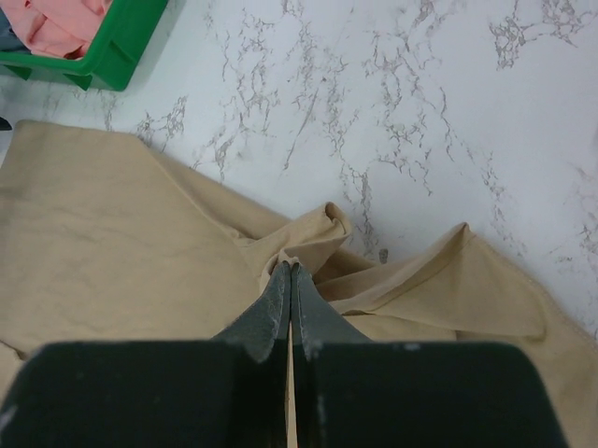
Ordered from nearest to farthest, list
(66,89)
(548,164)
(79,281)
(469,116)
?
(548,164) < (469,116) < (79,281) < (66,89)

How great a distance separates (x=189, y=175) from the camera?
0.366m

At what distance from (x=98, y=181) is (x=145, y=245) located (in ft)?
0.366

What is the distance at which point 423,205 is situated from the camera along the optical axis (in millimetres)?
284

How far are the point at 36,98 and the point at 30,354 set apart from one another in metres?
0.340

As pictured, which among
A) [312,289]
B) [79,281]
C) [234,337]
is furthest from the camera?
[79,281]

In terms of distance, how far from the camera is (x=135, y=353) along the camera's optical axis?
34mm

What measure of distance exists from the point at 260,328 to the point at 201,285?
0.829 feet

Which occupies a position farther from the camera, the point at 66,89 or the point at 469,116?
the point at 66,89

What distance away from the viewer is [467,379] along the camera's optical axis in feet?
0.104

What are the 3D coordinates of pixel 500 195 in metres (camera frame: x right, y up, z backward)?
(0.150, 0.022, -0.268)

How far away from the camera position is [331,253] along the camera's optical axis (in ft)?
0.860

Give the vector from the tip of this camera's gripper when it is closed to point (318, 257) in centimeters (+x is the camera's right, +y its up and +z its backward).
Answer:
(1.6, -0.2, -10.5)

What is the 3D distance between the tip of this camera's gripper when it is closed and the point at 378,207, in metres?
0.164

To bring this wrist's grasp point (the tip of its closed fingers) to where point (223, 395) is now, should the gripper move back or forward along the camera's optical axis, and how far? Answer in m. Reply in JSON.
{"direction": "back", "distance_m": 0.117}

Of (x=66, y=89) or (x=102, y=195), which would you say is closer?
(x=102, y=195)

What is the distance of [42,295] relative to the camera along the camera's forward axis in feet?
1.257

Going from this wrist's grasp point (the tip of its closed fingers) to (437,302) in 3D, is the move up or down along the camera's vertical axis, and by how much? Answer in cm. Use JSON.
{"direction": "down", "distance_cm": 3.3}

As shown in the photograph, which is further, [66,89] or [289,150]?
[66,89]

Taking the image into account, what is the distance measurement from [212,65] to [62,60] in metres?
0.161

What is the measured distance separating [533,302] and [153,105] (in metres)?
0.410

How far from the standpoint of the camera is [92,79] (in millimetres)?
429

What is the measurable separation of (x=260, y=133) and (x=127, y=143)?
0.164 m

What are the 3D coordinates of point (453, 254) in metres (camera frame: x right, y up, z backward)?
(0.111, -0.021, -0.259)

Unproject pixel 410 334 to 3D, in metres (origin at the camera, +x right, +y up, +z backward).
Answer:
(0.080, -0.077, -0.255)

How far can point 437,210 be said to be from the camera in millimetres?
279

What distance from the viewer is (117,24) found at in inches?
15.48
